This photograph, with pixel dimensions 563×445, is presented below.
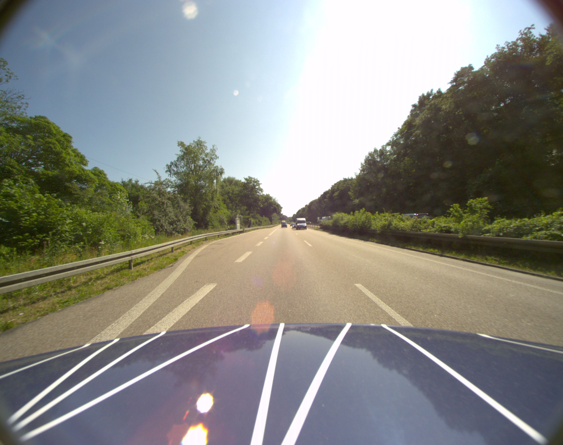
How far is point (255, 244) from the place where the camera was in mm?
15664

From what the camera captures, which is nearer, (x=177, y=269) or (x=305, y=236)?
(x=177, y=269)

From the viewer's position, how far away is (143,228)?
12.6 m

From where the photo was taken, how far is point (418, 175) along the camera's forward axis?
35.5 meters

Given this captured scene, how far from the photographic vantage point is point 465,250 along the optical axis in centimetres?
806

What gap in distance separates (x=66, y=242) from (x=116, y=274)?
7.39 ft

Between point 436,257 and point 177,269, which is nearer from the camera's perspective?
point 177,269

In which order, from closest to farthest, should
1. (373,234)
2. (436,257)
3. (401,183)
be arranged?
(436,257) < (373,234) < (401,183)

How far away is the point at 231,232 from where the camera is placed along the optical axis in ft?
88.5

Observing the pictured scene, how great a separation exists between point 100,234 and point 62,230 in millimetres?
1642

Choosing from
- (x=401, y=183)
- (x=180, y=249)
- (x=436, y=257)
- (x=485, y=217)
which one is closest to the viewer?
(x=436, y=257)

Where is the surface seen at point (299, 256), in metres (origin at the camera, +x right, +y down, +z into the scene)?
(0.82, 1.54, 9.55)

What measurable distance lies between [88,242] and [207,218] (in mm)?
16780

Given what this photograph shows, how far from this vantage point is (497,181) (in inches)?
814

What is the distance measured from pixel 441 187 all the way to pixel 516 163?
395 inches

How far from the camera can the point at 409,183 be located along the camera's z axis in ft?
128

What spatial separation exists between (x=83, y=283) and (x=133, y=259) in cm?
147

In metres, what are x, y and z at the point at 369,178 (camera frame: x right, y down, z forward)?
(20.50, -10.97, 46.86)

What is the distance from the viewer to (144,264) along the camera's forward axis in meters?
8.32

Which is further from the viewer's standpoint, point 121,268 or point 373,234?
point 373,234

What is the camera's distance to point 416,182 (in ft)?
129

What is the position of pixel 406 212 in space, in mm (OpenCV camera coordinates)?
(23875, -2291, 38092)

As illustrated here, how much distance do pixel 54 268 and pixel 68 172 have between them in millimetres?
19439
